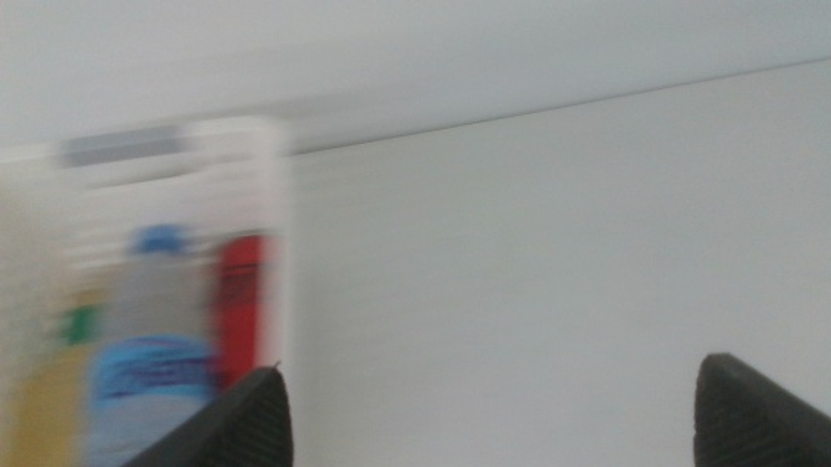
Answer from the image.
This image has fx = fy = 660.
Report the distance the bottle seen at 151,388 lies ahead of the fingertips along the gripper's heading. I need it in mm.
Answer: 195 mm.
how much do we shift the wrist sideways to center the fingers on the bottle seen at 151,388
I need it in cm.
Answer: Left 16.9 cm.
